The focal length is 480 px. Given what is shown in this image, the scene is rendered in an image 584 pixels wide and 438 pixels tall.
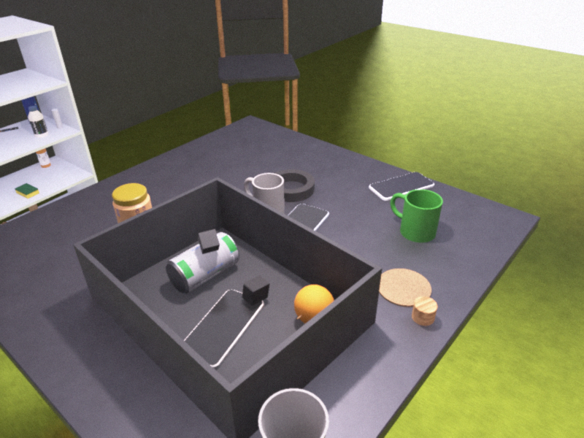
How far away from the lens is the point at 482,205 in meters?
1.074

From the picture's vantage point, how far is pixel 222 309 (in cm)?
80.4

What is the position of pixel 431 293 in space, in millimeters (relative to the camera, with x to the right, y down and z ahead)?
(246, 131, 842)

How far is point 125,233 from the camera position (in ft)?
2.737

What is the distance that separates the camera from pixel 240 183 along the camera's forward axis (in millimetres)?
1164

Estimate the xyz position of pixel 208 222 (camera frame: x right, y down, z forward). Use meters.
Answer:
(-0.171, 0.007, 0.973)

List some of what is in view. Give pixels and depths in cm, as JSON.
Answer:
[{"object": "mug", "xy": [268, 194], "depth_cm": 99.2}, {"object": "phone", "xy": [401, 185], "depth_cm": 113.1}, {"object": "block", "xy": [255, 290], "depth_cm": 79.3}]

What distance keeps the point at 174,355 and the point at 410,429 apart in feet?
3.253

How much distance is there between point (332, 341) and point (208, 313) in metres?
0.224

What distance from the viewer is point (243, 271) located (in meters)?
0.896

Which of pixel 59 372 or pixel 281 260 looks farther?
pixel 281 260

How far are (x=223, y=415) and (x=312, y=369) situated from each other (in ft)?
0.483

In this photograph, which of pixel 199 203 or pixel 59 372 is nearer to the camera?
pixel 59 372

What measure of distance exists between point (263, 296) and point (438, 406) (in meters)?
0.906

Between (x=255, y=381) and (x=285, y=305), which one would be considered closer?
(x=255, y=381)

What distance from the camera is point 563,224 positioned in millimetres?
2195

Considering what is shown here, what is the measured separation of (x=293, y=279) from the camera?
87.6 cm

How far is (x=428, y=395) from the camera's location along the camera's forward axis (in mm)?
1473
